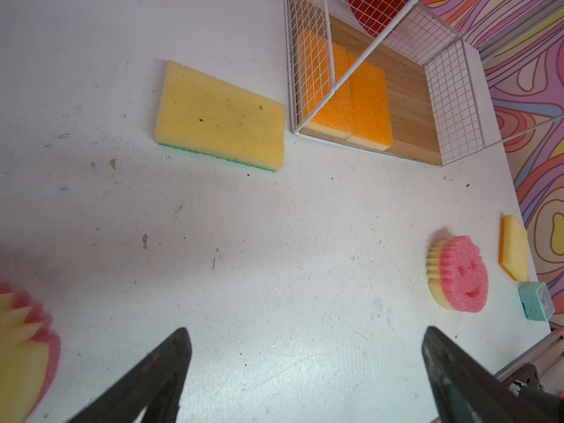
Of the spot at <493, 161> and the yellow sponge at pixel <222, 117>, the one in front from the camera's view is the yellow sponge at pixel <222, 117>.
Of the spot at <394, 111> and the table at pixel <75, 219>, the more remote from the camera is the spot at <394, 111>.
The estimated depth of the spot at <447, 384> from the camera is 7.5 centimetres.
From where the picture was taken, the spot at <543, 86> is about 53.1 centimetres away.
